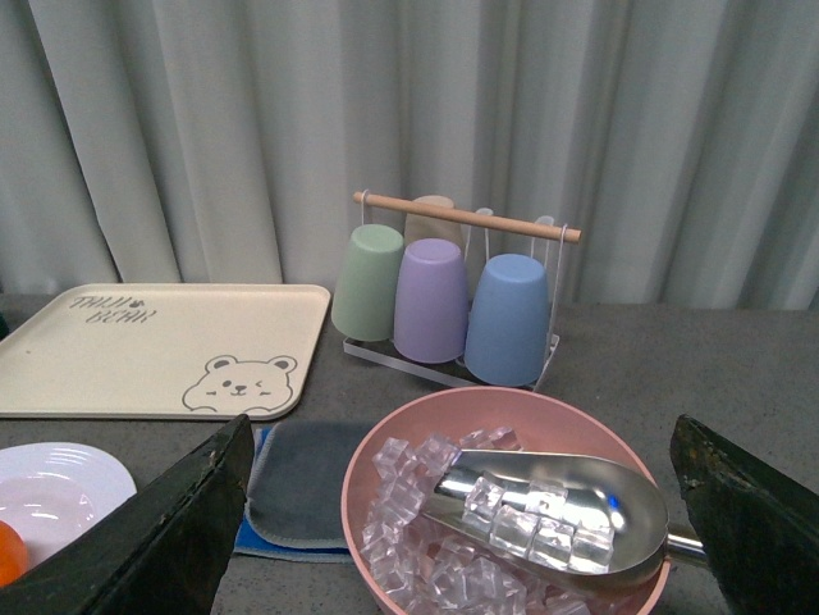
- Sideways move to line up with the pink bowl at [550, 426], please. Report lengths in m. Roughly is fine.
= right 0.10
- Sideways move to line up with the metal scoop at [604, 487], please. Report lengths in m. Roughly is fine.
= right 0.11
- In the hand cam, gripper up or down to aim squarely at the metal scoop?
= down
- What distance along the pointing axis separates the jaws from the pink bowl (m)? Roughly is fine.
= 0.22
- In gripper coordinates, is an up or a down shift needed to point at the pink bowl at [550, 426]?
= down
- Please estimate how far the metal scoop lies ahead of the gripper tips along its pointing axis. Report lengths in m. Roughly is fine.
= 0.14
